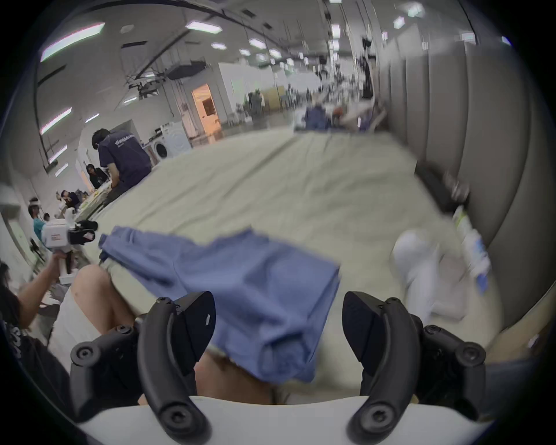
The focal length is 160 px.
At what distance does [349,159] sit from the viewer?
41.7 cm

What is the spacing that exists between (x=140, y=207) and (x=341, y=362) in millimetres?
766

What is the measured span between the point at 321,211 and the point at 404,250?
155mm

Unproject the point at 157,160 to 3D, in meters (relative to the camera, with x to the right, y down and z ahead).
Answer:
(-2.575, -1.346, 2.760)

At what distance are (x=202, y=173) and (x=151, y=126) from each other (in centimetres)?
780.3

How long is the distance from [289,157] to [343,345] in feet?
1.659

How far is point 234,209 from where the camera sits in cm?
34.6

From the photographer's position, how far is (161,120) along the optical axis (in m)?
5.267

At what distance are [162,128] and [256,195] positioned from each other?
3.357 m

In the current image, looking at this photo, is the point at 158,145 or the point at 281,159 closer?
the point at 281,159

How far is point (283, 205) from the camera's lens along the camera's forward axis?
0.320m

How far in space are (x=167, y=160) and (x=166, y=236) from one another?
4.326ft

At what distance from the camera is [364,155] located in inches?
16.77

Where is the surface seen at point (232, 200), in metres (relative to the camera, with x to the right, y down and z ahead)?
(-0.105, -0.054, 0.376)

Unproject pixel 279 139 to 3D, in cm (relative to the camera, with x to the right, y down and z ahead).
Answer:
(0.7, -39.1, 71.5)

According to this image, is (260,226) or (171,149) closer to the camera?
(260,226)

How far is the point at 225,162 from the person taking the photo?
0.619m

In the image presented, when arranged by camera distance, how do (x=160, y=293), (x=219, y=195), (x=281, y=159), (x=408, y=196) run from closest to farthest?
(x=160, y=293)
(x=408, y=196)
(x=219, y=195)
(x=281, y=159)

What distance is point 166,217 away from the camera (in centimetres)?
39.2

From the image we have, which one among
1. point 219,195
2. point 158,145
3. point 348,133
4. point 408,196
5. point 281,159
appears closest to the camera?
point 408,196

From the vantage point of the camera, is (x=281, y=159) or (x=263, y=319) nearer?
(x=263, y=319)

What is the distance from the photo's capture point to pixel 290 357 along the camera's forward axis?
134mm

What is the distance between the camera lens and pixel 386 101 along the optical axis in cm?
49.7
